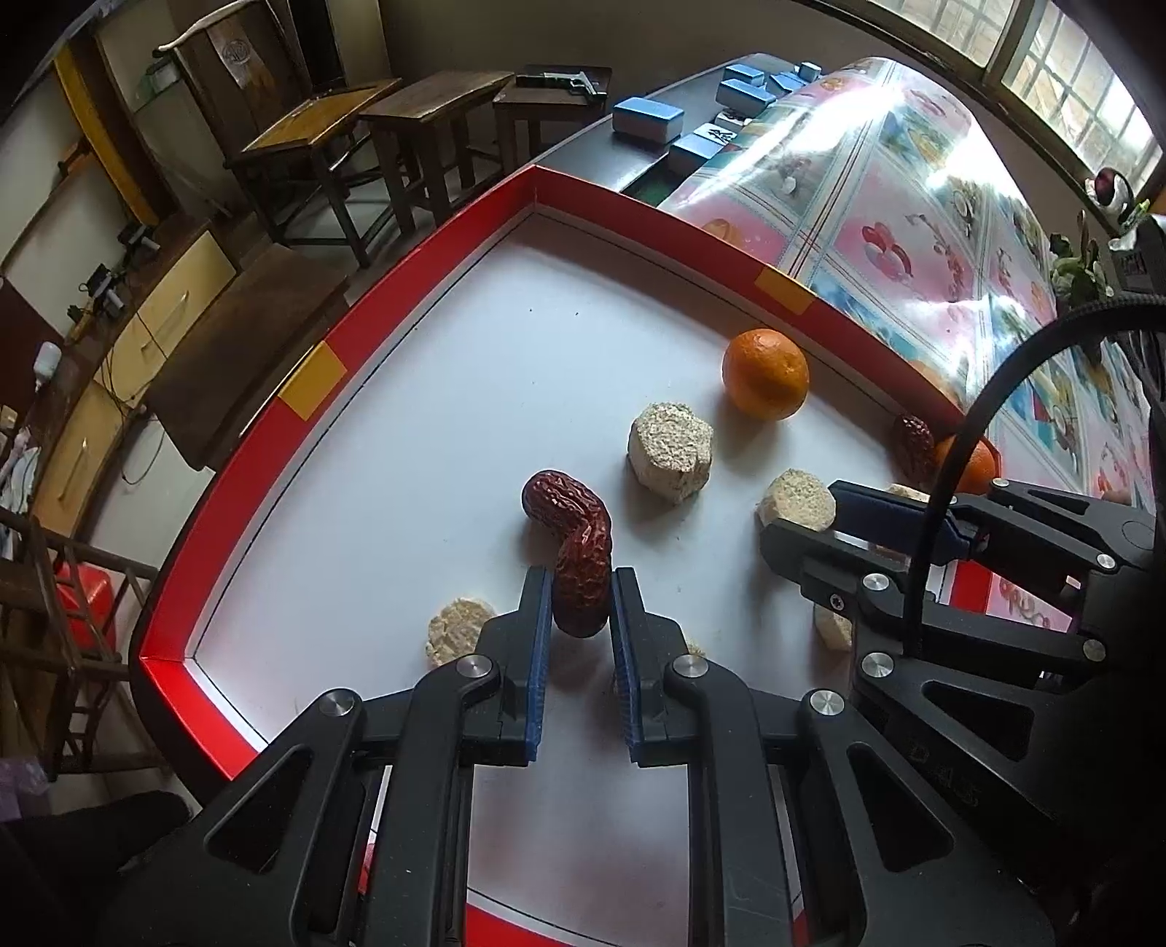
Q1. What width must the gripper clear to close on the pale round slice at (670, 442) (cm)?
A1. 3.0 centimeters.

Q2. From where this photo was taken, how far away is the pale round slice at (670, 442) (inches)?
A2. 5.3 inches.

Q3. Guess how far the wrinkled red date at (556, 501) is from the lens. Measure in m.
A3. 0.128 meters.

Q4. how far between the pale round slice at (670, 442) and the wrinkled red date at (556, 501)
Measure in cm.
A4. 3.9 centimeters.

